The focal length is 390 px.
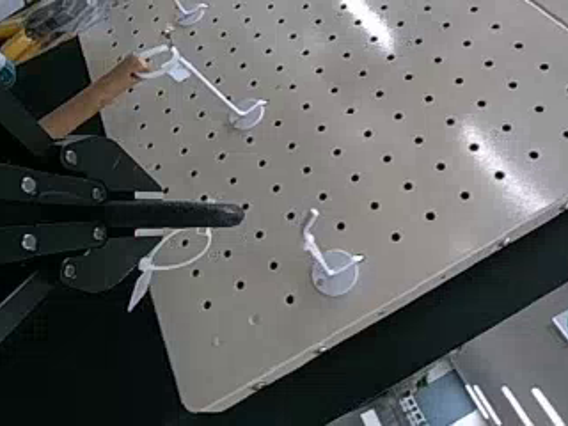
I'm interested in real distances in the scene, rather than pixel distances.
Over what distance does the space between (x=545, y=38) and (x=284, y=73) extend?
0.740 feet

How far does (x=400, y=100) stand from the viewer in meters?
0.316

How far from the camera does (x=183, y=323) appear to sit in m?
0.301

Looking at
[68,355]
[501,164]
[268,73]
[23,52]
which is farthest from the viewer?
[23,52]

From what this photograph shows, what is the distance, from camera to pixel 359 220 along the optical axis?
0.938 feet

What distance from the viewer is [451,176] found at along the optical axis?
0.276 metres

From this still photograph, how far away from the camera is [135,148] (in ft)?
1.299

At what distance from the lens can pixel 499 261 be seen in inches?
10.55

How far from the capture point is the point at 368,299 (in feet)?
0.858

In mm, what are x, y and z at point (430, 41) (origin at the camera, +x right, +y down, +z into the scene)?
(130, -153, 331)

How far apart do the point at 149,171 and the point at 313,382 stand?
0.241 metres

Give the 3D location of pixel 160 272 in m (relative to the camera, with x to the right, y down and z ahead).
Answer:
(-0.101, 0.049, 0.328)

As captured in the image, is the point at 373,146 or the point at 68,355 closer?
the point at 373,146

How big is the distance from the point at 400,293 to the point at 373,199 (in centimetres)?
7.4

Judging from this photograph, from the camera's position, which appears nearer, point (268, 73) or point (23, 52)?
point (268, 73)

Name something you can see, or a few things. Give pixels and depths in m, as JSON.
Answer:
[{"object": "hook", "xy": [334, 272], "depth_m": 0.269}]

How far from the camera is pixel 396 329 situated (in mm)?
274

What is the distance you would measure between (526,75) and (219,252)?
0.283 metres
